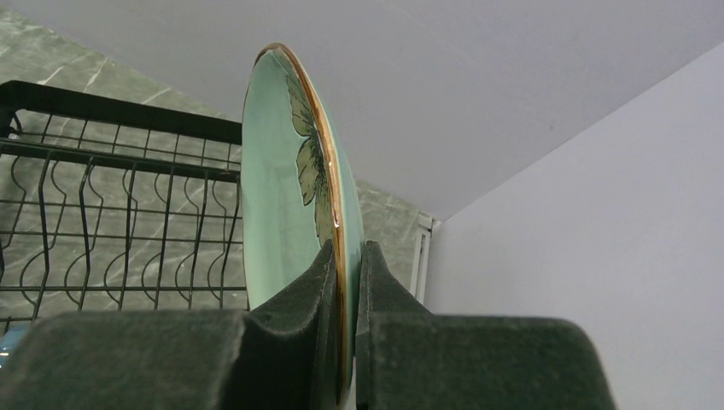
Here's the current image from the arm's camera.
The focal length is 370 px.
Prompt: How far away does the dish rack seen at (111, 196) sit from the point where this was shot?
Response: about 18.4 inches

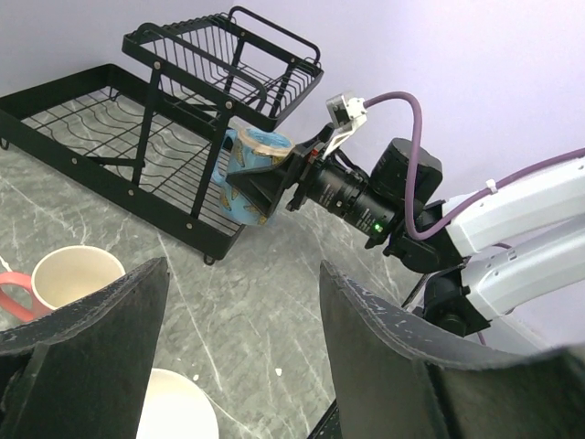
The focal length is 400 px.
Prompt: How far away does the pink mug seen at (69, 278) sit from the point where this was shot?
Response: about 15.1 inches

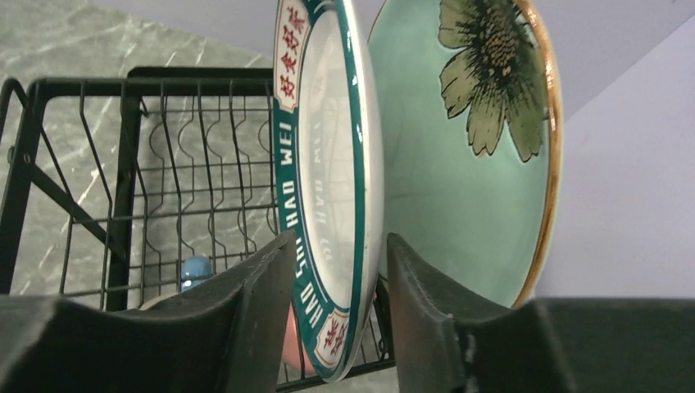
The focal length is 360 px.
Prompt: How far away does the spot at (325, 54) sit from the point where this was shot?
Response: about 7.6 inches

